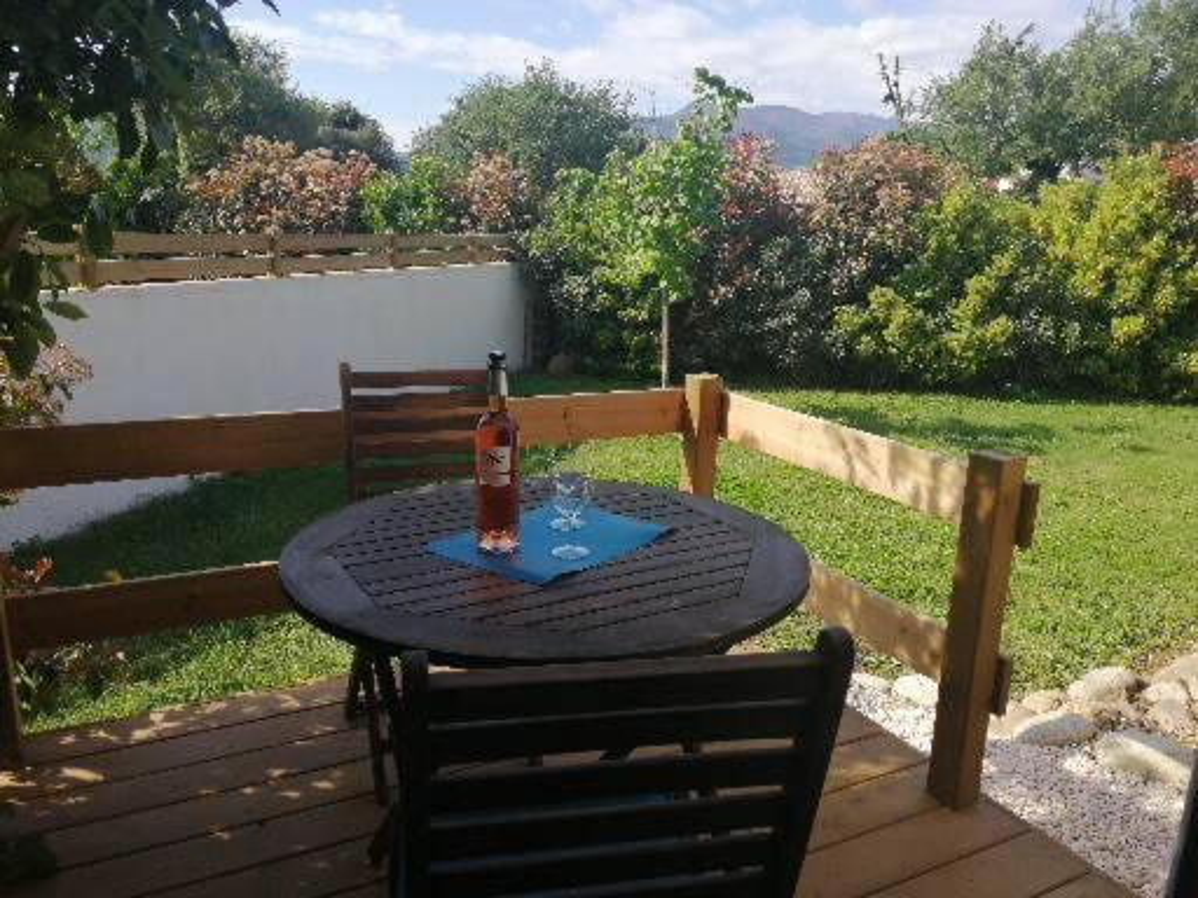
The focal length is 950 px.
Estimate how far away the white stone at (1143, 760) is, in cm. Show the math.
Edge pixels: (1095, 742), (1191, 771)
True size ≈ 35.3 cm
Apparent size = √((1191 - 1095)² + (771 - 742)²) = 100 px
Distance from the camera = focal length · true size / apparent size = 950 · 35.3 / 100 = 335.4 cm
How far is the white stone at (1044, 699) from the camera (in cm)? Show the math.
Edge pixels: (1022, 705), (1064, 696)
True size ≈ 17.7 cm
Apparent size = √((1064 - 1022)² + (705 - 696)²) = 43 px
Distance from the camera = focal length · true size / apparent size = 950 · 17.7 / 43 = 391.0 cm
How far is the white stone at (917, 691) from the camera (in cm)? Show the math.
Edge pixels: (894, 680), (938, 700)
True size ≈ 19.8 cm
Apparent size = √((938 - 894)² + (700 - 680)²) = 48 px
Distance from the camera = focal length · true size / apparent size = 950 · 19.8 / 48 = 391.9 cm
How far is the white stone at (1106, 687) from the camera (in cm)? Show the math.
Edge pixels: (1068, 686), (1139, 683)
True size ≈ 29.2 cm
Apparent size = √((1139 - 1068)² + (686 - 683)²) = 71 px
Distance from the camera = focal length · true size / apparent size = 950 · 29.2 / 71 = 390.7 cm
